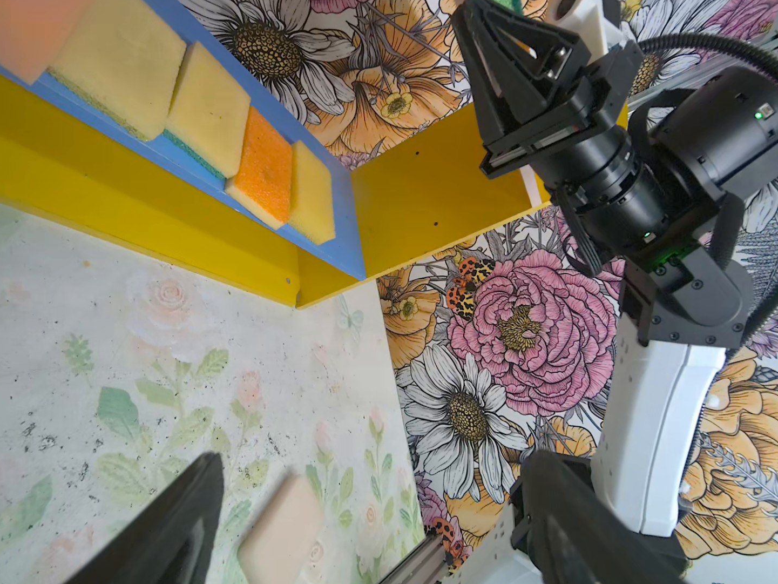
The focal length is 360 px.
- Alignment check: must the orange sponge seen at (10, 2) move left or right in the picture to be in line with the fixed gripper?
[a] left [b] right
- [b] right
- Does 30 cm of forward motion overshoot the orange sponge, in terms of where the gripper's fingertips end up?
[a] No [b] Yes
- [b] Yes
